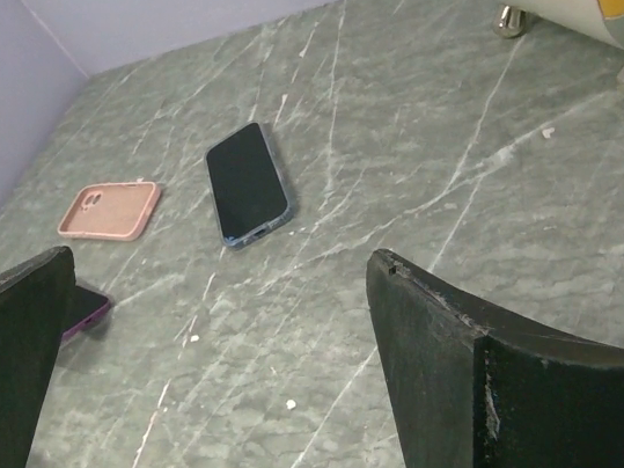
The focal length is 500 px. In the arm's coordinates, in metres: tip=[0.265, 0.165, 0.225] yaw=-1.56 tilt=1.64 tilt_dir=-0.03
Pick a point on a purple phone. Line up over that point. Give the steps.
Purple phone: at (92, 305)
Spot straight below the gripper: (437, 461)
Gap right in the picture ≈ -0.293 m
Gap up in the picture ≈ 0.186 m
Picture right, in the arm's axes = (cos(yaw), sin(yaw)) = (cos(-1.56), sin(-1.56)) = (0.011, -1.000)
Picture up, in the arm's axes = (-sin(yaw), cos(yaw)) = (1.000, 0.011)
Move = gap right × picture right + gap up × picture up = -0.293 × (0.011, -1.000) + 0.186 × (1.000, 0.011) = (0.183, 0.295) m
Target = tip + move = (0.265, 0.165) + (0.183, 0.295) = (0.448, 0.460) m
Distance to move = √(0.183² + 0.295²) = 0.347 m
Lined up to begin with (within 0.02 m)? 0.347 ≥ 0.02, so no
